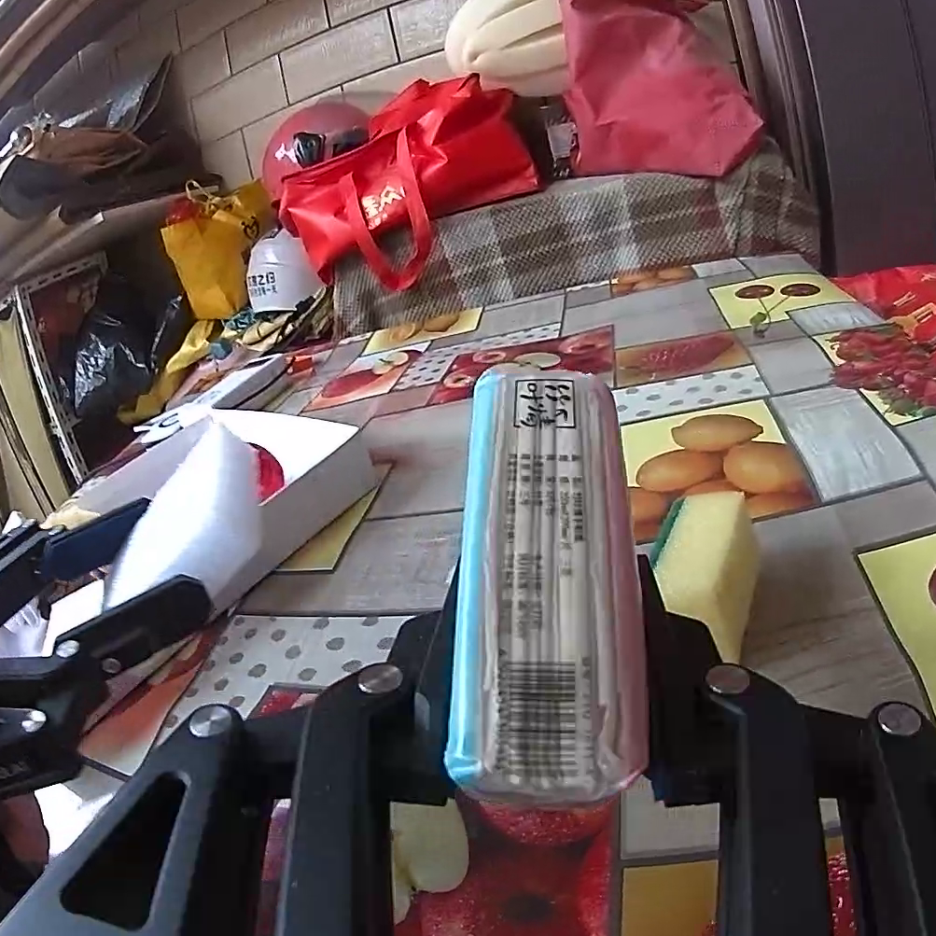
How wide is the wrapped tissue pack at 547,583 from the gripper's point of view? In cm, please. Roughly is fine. 3 centimeters
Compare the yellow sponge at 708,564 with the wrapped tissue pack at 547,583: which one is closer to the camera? the wrapped tissue pack
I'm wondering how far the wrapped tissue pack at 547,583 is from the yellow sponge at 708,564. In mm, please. 117 millimeters
